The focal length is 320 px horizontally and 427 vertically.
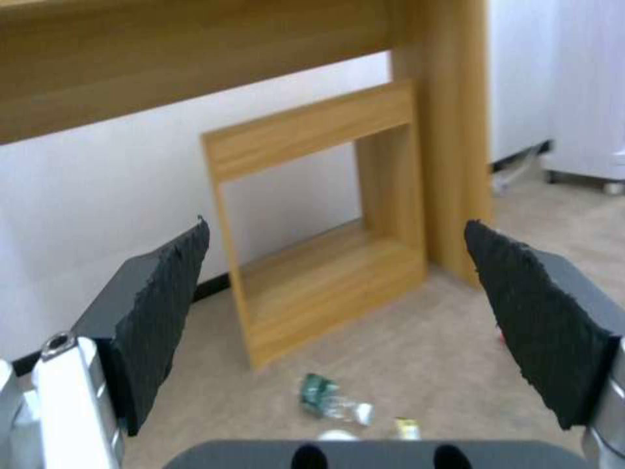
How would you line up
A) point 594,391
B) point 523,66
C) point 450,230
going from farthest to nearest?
point 523,66, point 450,230, point 594,391

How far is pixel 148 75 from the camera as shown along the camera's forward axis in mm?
826

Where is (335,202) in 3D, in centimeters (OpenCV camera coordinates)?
(10.0, -10.8, 139.7)

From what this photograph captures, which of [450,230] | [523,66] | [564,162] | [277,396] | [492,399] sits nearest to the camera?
[492,399]

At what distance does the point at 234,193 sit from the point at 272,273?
324 millimetres

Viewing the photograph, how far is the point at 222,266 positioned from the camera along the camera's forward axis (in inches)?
50.18

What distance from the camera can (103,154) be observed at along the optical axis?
3.505 ft

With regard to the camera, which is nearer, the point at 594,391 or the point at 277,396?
the point at 594,391

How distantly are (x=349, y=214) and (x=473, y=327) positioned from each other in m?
0.72

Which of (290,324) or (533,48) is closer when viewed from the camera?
(290,324)

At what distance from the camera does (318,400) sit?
2.172 ft

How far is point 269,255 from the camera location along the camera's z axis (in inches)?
47.66

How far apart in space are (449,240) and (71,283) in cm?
128.2

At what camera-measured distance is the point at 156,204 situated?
1151mm

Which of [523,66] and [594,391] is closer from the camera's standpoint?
[594,391]

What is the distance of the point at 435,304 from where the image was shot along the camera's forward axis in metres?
0.90

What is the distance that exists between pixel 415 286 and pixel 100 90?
38.08 inches

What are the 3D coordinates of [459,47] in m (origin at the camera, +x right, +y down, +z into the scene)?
(0.366, -0.351, 0.777)

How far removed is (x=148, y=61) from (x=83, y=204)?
51.1 centimetres

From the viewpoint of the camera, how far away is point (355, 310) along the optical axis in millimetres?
931

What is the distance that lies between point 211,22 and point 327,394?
772mm

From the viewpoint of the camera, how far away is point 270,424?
0.69 m

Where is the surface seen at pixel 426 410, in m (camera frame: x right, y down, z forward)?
(0.229, 0.265, 0.632)
